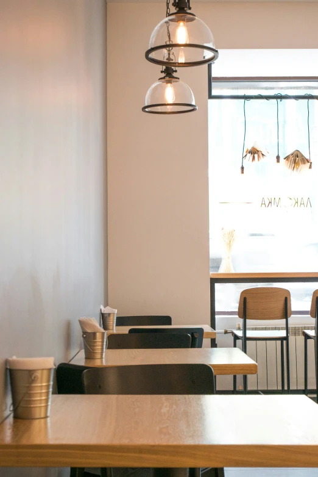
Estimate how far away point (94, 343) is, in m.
2.381
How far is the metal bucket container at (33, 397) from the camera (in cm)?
133.1
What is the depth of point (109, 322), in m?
3.426
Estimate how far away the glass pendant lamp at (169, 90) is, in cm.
279.9
